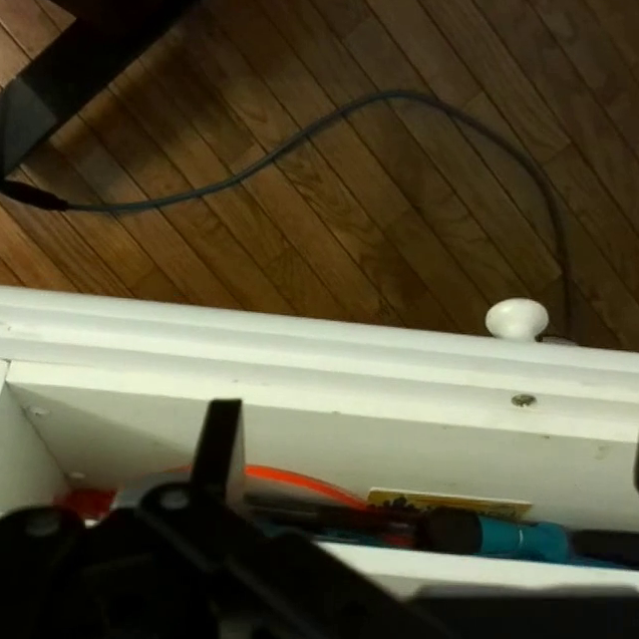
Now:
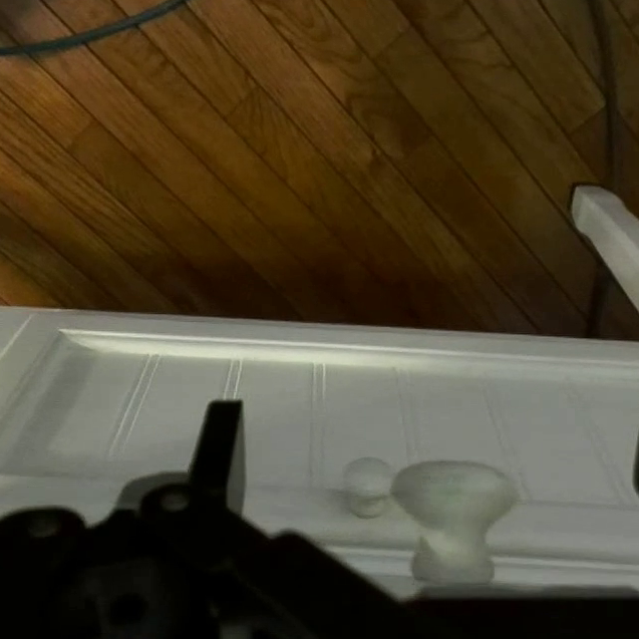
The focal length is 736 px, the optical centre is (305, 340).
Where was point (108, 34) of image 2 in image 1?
[177, 201]
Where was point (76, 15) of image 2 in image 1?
[154, 186]
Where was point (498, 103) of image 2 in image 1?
[478, 268]
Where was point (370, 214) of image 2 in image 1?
hidden
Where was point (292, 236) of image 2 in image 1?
hidden
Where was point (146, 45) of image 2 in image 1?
[206, 211]
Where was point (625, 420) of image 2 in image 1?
[600, 451]
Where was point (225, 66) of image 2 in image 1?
[265, 230]
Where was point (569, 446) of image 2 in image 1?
[561, 460]
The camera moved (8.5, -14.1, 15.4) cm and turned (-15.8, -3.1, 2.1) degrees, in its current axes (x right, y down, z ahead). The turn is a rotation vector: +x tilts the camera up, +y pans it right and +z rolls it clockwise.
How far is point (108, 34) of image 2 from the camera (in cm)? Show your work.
In image 1: (177, 201)
Lens distortion: small
Corrected for the turn = (177, 201) rotated by (15.8, 3.1, -2.1) degrees = (198, -20)
Parallax in x = 198 - 108 = 90 px
Pixels from centre = 198 - 305 = -107 px
Depth = (focal length × move right - pixels from centre × move ahead) / parallax = (736 × 8.5 - (-107) × 15.4) / 90 = (6256 - (-1647.8)) / 90 = 7903.8 / 90 = 87.8 cm
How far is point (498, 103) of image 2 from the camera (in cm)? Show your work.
In image 1: (478, 268)
Lens distortion: small
Corrected for the turn = (478, 268) rotated by (15.8, 3.1, -2.1) degrees = (528, 41)
Parallax in y = 41 - 103 = -62 px
Pixels from centre = 41 - 340 = -299 px
Depth = (focal length × move down - pixels from centre × move ahead) / parallax = (736 × (-14.1) - (-299) × 15.4) / (-62) = (-10377.6 - (-4604.6)) / (-62) = -5773 / (-62) = 93.1 cm
